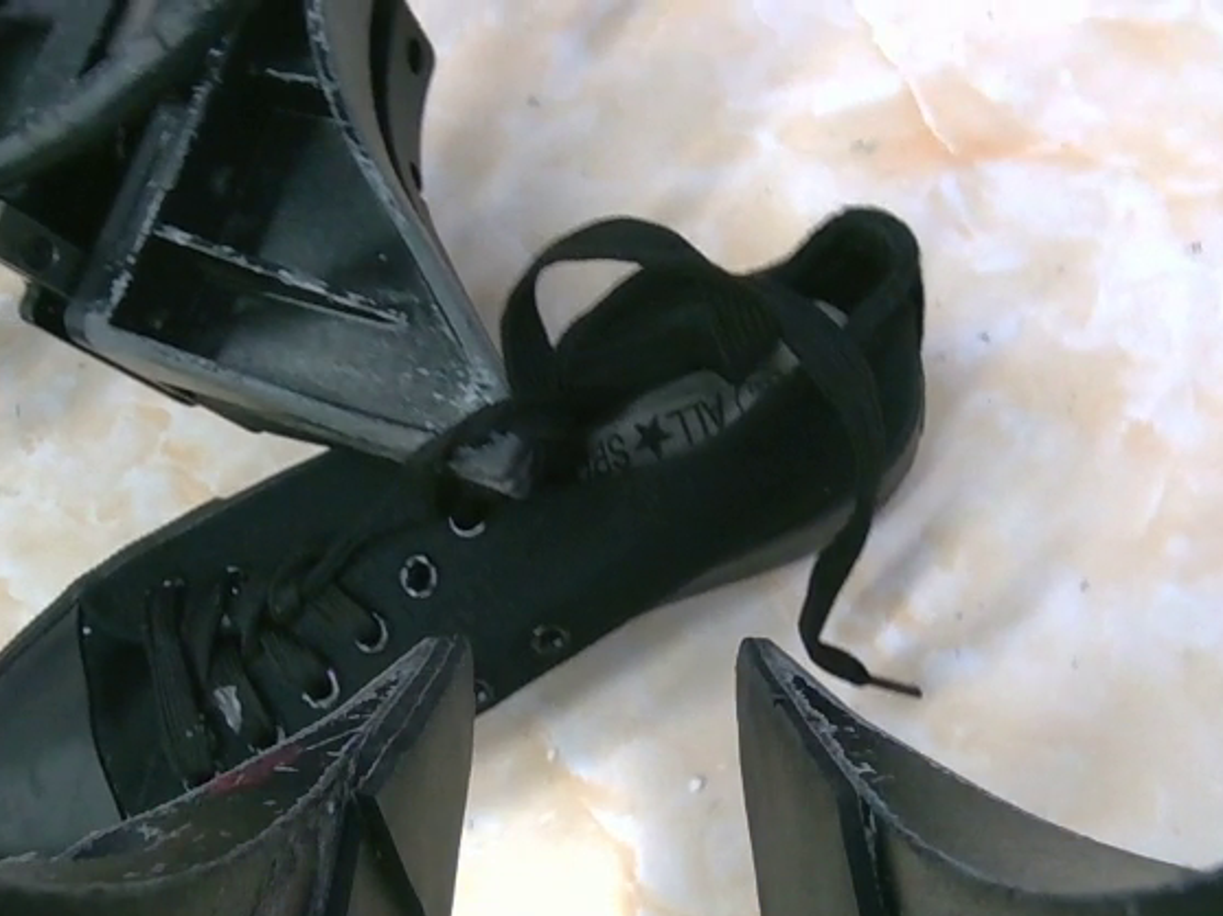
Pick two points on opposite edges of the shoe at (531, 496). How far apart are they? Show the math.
Real size ≈ 20.1 cm
Edge pixels: (75, 583), (919, 423)
Size in the image = √((919 - 75)² + (583 - 423)²) = 859 px
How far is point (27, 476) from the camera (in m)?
0.291
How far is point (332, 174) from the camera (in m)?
0.184
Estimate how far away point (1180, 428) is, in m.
0.221
